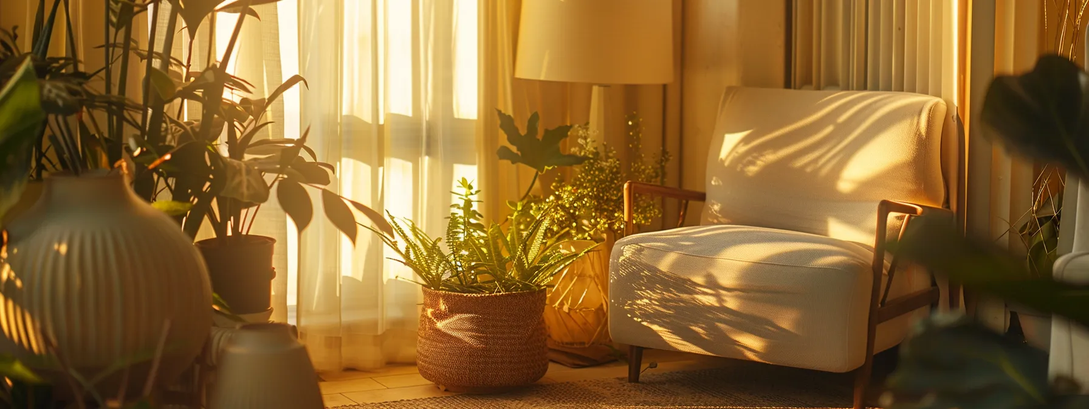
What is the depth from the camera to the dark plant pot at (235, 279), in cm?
182.8
